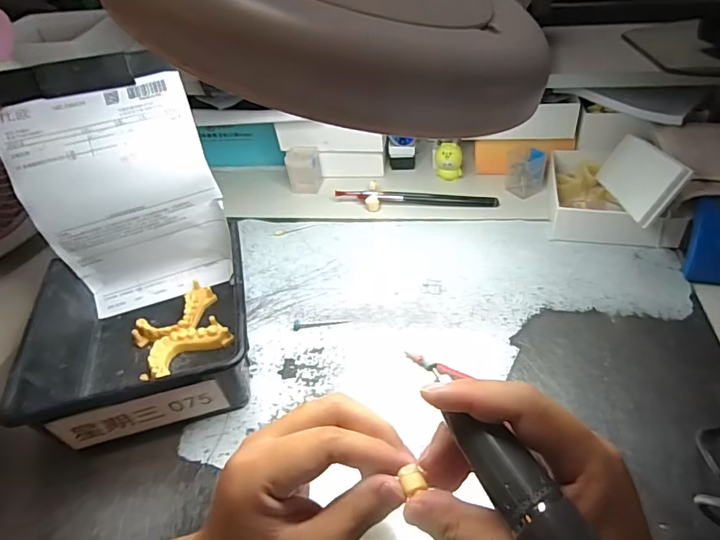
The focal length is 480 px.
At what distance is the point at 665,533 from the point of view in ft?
0.926

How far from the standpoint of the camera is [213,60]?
183 millimetres

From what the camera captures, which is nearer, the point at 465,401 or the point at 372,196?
the point at 465,401

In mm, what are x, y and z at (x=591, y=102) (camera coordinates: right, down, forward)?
(266, -192, 531)

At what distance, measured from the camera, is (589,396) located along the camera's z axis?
0.357 metres

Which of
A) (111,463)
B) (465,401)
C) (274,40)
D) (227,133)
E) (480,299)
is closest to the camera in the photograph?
(274,40)

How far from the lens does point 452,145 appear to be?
0.577 meters

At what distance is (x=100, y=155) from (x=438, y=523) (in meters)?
0.388

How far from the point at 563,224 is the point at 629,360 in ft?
0.509

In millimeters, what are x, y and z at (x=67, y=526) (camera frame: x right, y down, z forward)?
(-198, 175, 349)

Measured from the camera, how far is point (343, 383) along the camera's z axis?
1.308 feet

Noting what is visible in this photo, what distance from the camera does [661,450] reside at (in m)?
0.320

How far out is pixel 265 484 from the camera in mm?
232

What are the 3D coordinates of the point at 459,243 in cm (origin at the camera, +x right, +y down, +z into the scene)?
(10.8, -2.9, 50.8)

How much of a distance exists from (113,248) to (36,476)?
192 millimetres

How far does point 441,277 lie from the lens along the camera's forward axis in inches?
18.54

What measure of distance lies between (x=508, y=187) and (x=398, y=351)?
284 mm

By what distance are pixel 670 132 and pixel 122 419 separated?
1.820 ft

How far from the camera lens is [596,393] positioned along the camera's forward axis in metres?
0.358

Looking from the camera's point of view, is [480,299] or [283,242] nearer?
[480,299]

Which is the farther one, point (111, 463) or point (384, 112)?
point (111, 463)

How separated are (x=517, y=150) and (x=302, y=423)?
0.454 meters

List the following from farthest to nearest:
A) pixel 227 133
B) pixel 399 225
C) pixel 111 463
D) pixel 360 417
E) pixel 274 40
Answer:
pixel 227 133 > pixel 399 225 > pixel 111 463 > pixel 360 417 > pixel 274 40
